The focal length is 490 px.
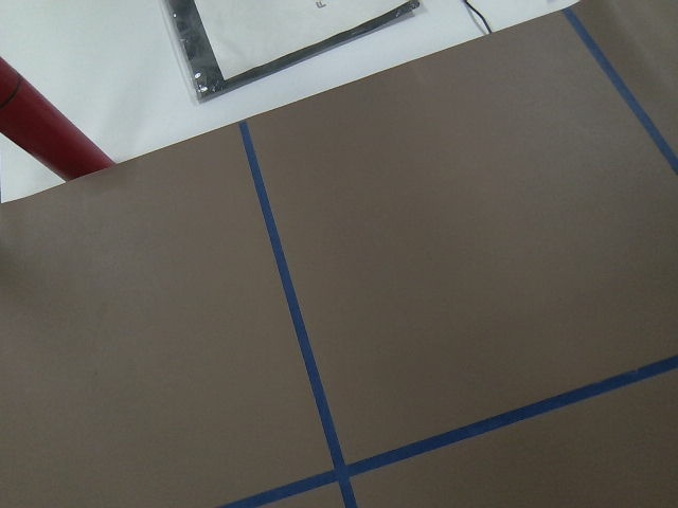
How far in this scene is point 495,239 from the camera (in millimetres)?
480

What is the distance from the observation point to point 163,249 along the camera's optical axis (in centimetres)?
53.1

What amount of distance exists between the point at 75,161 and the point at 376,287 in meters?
0.418

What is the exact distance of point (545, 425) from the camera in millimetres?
415

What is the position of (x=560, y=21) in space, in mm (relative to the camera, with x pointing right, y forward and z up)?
(254, 563, 270)

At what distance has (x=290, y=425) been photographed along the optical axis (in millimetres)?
446

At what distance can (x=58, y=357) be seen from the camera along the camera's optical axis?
1.654 ft

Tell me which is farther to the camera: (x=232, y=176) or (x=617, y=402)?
(x=232, y=176)

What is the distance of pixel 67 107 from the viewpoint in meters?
0.771

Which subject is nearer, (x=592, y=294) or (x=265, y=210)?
(x=592, y=294)

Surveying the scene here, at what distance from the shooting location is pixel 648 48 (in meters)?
0.533

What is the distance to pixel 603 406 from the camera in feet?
1.356

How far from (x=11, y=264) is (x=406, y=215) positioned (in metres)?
0.444

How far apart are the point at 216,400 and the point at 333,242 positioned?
0.623 ft

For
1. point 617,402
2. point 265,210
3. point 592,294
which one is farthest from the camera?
point 265,210

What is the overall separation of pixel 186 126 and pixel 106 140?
0.416ft

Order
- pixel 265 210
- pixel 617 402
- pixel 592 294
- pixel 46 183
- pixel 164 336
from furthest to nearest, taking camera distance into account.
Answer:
1. pixel 46 183
2. pixel 265 210
3. pixel 164 336
4. pixel 592 294
5. pixel 617 402

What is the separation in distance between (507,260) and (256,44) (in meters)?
0.522

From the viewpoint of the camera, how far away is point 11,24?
86.3 centimetres

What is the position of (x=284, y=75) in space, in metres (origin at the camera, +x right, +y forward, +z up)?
(-0.081, 0.727, 0.268)

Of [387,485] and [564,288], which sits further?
[564,288]

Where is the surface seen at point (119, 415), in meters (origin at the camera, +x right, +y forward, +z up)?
(-0.212, 0.473, -0.153)

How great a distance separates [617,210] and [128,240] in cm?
50.4
